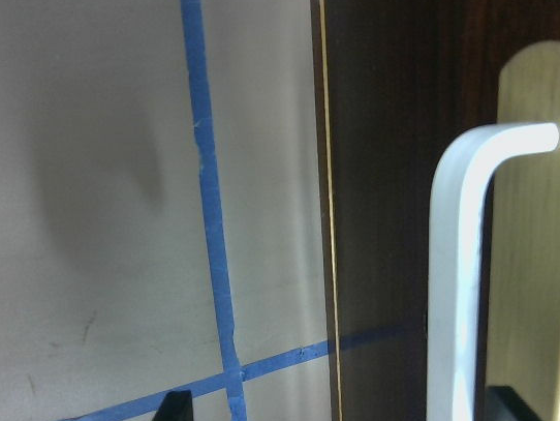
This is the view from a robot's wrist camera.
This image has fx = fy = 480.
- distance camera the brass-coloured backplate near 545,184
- 13.6 centimeters
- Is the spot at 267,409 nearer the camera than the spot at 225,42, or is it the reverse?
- the spot at 225,42
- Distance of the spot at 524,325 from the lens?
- 14.8 centimeters
